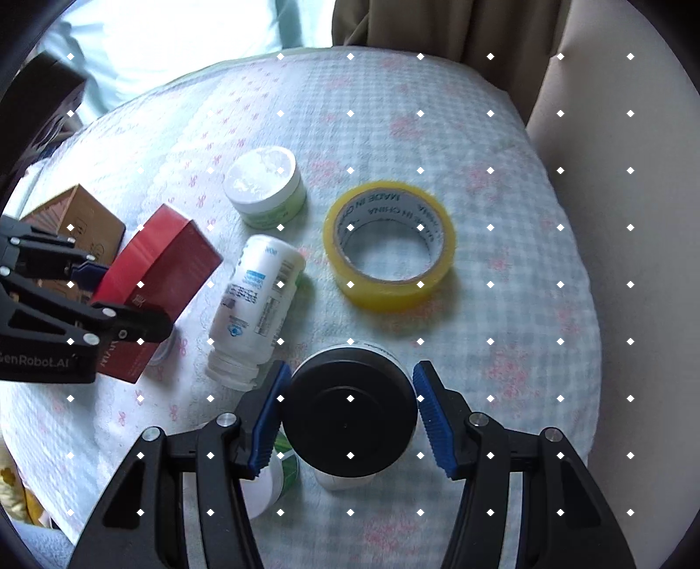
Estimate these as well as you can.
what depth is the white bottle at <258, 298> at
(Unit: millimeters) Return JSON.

{"result_mm": 172}

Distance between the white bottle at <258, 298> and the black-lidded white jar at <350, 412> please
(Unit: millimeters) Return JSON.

{"result_mm": 110}

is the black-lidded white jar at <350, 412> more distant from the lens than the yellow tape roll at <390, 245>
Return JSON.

{"result": false}

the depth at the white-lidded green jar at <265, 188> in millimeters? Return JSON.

{"result_mm": 206}

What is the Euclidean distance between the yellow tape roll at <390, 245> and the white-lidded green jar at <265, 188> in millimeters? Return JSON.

{"result_mm": 117}

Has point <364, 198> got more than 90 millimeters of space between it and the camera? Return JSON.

{"result": true}

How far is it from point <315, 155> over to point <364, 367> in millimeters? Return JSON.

{"result_mm": 253}

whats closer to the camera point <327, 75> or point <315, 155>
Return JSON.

{"result": "point <315, 155>"}

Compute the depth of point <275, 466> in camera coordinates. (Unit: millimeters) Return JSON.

{"result_mm": 137}

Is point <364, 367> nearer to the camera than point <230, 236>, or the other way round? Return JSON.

{"result": "point <364, 367>"}

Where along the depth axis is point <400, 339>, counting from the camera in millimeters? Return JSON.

{"result_mm": 201}

